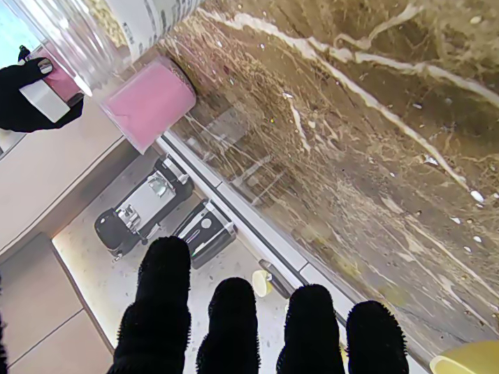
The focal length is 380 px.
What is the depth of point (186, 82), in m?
0.352
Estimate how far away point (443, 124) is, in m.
0.143
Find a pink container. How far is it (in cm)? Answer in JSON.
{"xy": [154, 100], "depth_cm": 35.8}
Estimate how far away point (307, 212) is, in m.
0.368
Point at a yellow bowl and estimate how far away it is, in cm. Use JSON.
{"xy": [493, 371], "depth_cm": 19.8}
